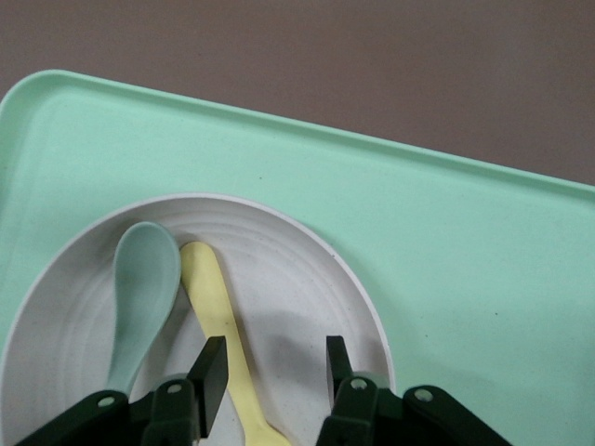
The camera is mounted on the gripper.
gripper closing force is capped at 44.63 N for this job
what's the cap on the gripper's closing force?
44.63 N
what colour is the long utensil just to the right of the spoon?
it's pale yellow.
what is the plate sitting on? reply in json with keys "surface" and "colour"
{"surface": "tray", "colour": "mint green"}
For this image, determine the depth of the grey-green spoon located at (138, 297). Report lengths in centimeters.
19.3 centimetres
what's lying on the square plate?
the plate is actually round, and it has two utensils on it.
